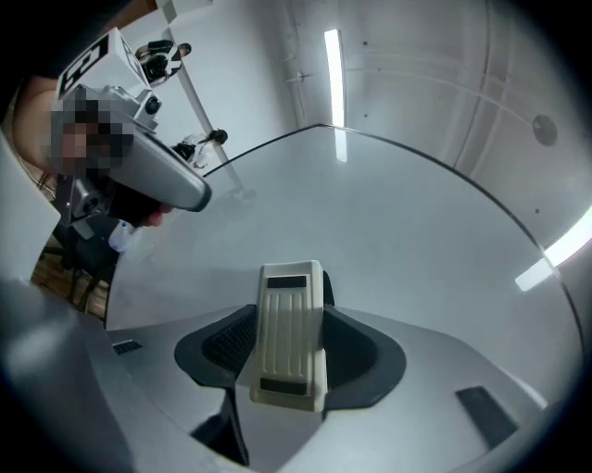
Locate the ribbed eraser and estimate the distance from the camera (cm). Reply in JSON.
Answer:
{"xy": [288, 331], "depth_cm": 9.2}

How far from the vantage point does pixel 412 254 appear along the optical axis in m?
0.127

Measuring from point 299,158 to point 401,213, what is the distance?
0.752 ft

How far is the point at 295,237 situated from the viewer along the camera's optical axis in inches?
6.78

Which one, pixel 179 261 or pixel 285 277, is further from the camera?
pixel 179 261

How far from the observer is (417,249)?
5.05 inches

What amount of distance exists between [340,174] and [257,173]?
0.577 ft

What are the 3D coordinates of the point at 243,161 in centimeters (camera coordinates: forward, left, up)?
(34.6, 14.6, 20.8)

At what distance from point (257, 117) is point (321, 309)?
313.2 cm

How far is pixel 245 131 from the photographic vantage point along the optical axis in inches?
85.12

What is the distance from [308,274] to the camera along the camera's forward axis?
106 mm

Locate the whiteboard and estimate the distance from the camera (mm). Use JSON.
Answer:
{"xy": [396, 221], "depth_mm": 152}

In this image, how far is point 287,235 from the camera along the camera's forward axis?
17.6cm

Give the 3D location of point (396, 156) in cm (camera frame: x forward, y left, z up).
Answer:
(22.9, -20.6, 16.3)

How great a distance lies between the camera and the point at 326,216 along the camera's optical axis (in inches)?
7.08

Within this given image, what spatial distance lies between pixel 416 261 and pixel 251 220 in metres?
0.219

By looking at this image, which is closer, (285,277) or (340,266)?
(285,277)

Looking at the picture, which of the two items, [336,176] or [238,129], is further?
[238,129]

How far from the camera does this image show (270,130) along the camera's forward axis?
2.393 m
